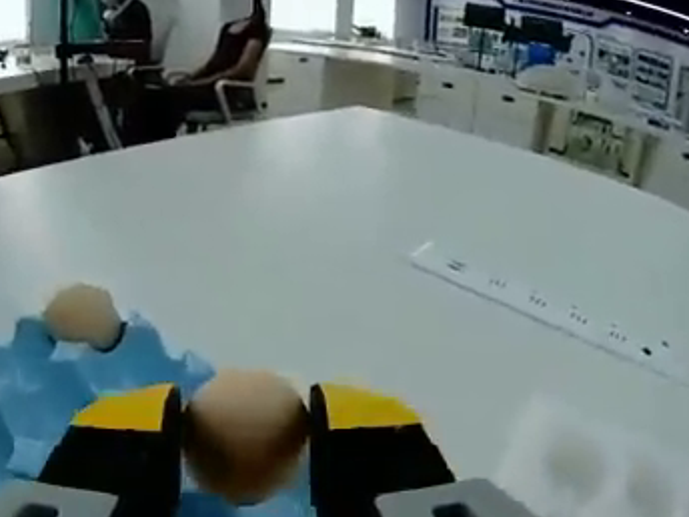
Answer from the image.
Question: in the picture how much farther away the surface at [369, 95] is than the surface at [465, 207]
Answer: 116 inches

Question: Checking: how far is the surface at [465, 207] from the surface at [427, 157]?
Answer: 9 inches

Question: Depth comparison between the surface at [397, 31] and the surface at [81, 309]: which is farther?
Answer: the surface at [397, 31]

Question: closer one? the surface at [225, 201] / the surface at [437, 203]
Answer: the surface at [225, 201]

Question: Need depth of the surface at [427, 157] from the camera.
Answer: 28 inches

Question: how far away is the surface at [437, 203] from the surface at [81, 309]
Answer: 17 inches

